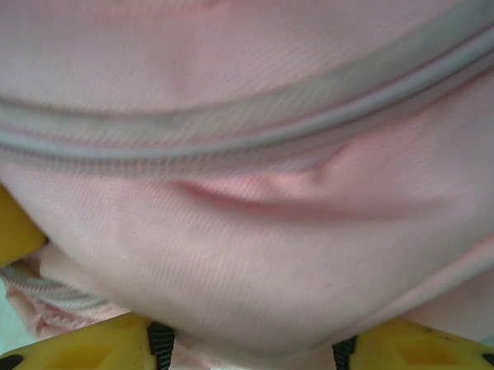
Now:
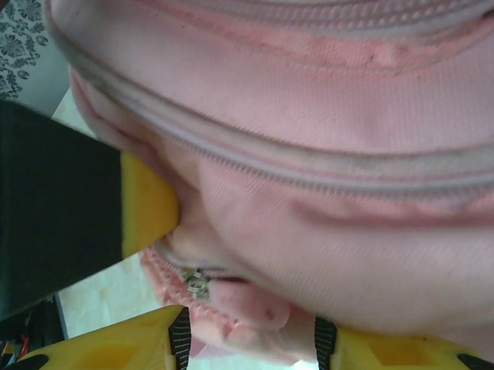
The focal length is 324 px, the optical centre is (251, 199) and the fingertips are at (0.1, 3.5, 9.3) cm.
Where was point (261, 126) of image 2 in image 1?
[45, 94]
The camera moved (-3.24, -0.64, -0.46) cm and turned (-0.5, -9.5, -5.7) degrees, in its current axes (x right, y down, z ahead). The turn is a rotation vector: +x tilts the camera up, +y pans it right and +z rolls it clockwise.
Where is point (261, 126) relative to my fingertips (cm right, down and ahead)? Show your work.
Same point in image 1: (45, 94)
Lens distortion: small
With the camera's turn undone = (45, 94) rotated by (0.5, 9.5, 5.7) degrees = (124, 84)
Shift in x = 124 - 261 = -137 px
Pixels from centre = 124 - 251 = -127 px
Depth = (focal length · move right - pixels from centre · move ahead) / shift = (324 · (-3.24) - (-127) · (-0.46)) / (-137) = (-1049.76 - 58.42) / (-137) = -1108.18 / (-137) = 8.1 cm
Right of the camera = (x - centre x) · depth / focal length = (261 - 251) · 8.1 / 324 = 0.2 cm
Down from the camera = (y - centre y) · depth / focal length = (126 - 199) · 8.1 / 324 = -1.8 cm
Offset = (right, down, depth) - fingertips = (0.2, -1.8, 8.1) - (0.1, 3.5, 9.3) = (0.1, -5.3, -1.2) cm
Would the fingertips close on that exact spot? no
